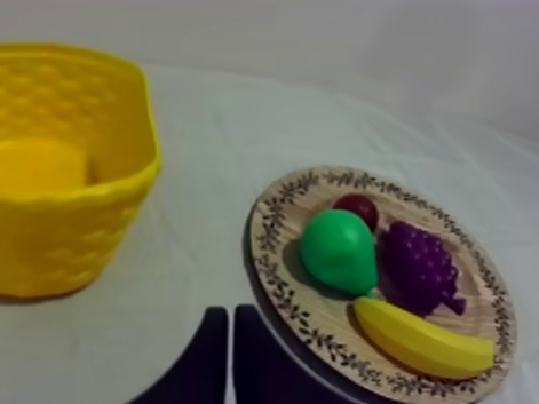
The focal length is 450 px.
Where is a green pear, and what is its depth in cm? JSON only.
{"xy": [338, 252], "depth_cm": 36.5}
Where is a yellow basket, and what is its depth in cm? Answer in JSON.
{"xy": [25, 160], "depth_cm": 41.8}
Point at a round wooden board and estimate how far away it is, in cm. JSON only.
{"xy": [486, 300], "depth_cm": 43.3}
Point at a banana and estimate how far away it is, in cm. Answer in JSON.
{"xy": [422, 337], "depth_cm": 32.7}
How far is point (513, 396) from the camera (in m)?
0.348
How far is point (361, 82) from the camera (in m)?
0.780
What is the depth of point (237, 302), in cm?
36.4
